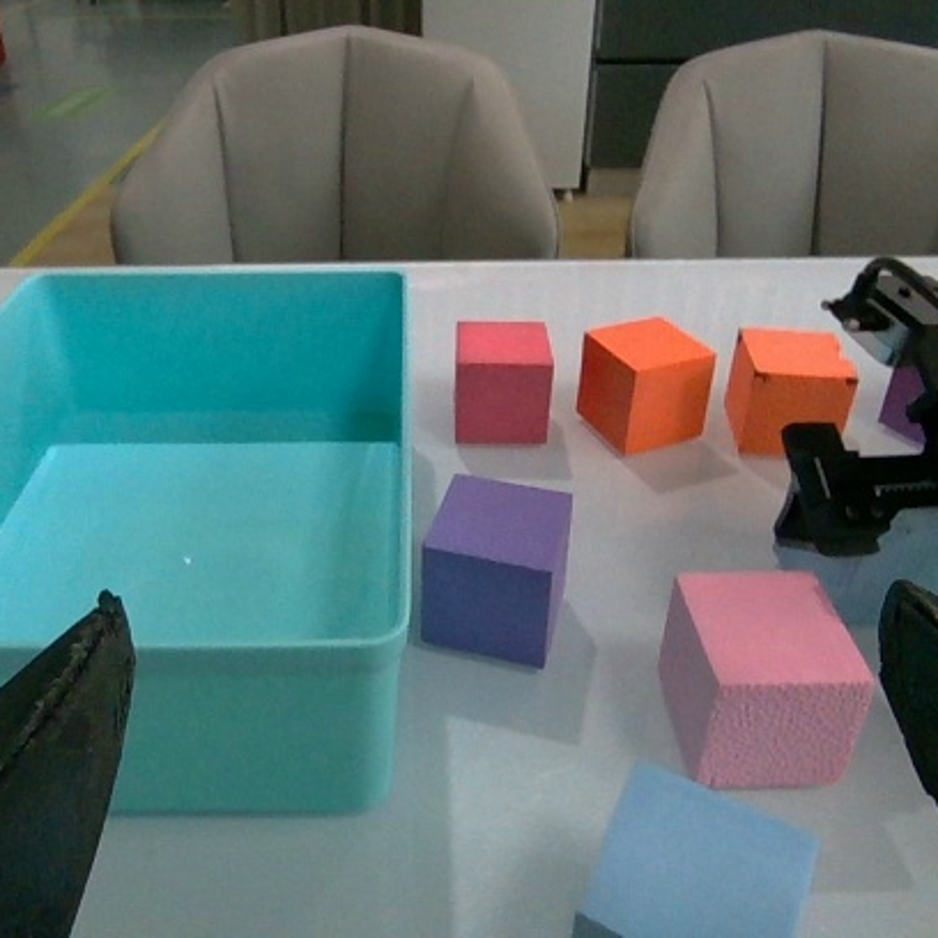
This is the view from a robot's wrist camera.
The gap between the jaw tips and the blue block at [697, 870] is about 23 cm.
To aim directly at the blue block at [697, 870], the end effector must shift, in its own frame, down.
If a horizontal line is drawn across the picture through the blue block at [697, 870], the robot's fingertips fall above it.
